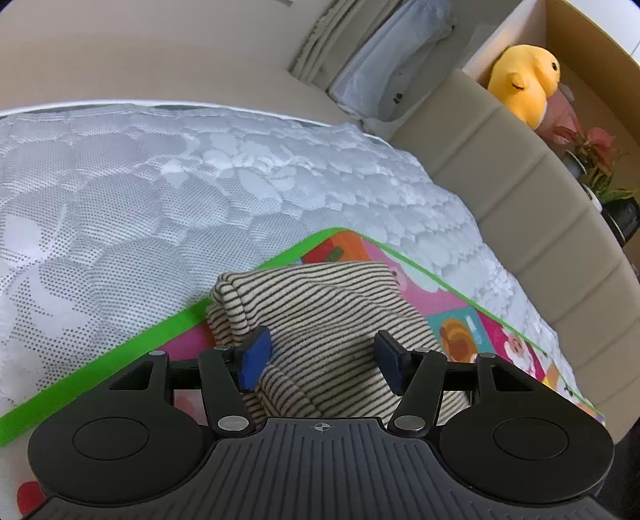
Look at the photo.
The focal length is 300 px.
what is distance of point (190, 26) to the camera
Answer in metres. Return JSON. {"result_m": 0.812}
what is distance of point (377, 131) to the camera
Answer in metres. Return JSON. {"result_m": 1.155}
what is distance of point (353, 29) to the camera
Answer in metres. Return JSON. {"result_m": 1.127}
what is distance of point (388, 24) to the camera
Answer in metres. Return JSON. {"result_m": 1.082}
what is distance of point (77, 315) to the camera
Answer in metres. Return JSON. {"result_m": 0.129}
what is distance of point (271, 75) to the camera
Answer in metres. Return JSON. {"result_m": 1.099}
